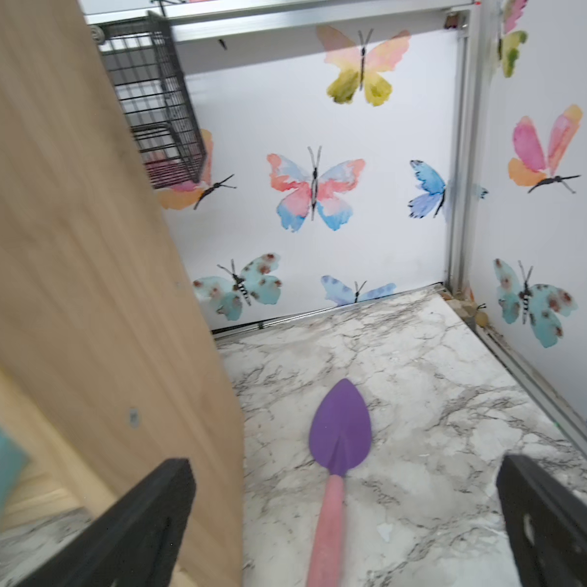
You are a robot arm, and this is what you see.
required gripper move to reach the pink handle: 0 in left / 8 in down / 4 in forward
fingertip plane to the purple trowel: 8 in
